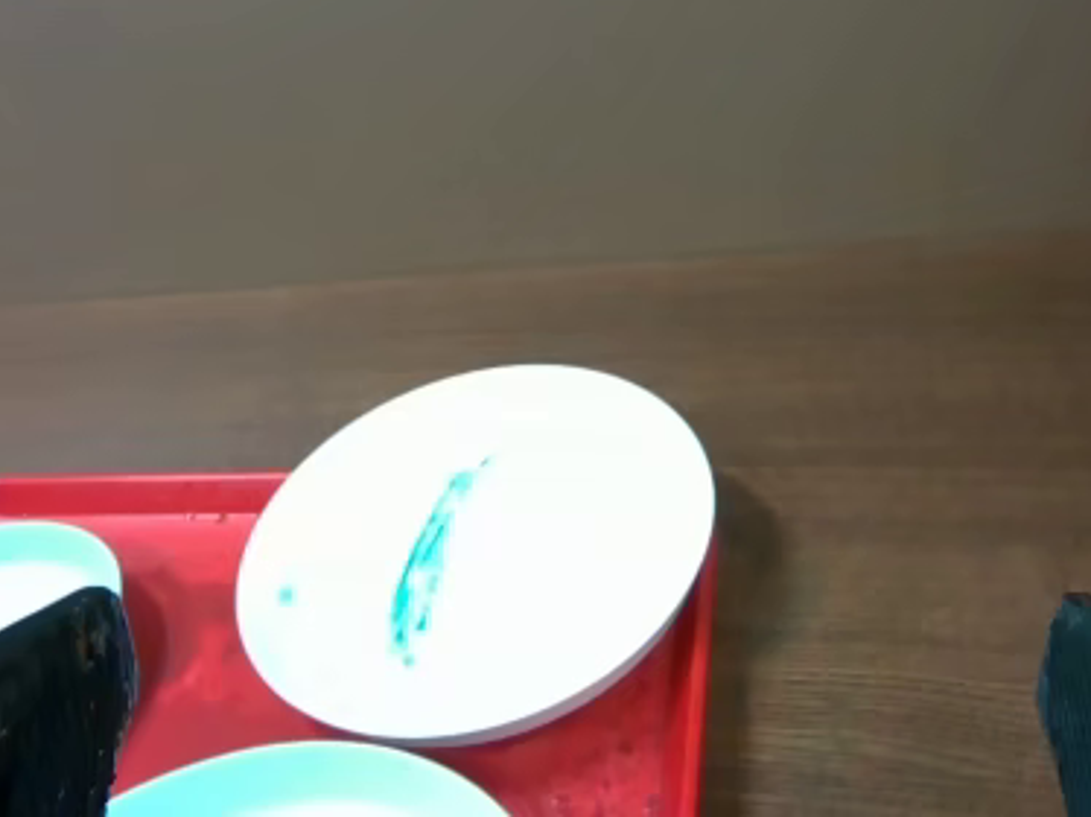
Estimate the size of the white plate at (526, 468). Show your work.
True size ≈ 17.9 cm
Edges: (244, 635), (711, 479)
Apparent size = sqrt((711 - 244)^2 + (635 - 479)^2) = 492 px
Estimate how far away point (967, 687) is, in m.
0.297
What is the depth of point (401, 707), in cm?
31.2
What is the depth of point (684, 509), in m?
0.350
